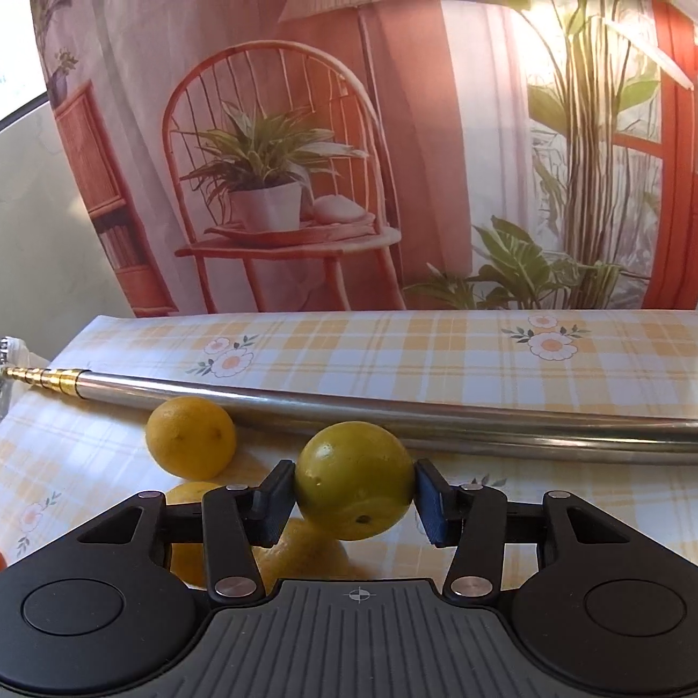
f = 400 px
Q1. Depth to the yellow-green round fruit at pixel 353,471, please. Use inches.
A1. 4.7 in.

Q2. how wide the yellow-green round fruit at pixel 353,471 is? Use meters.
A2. 0.038 m.

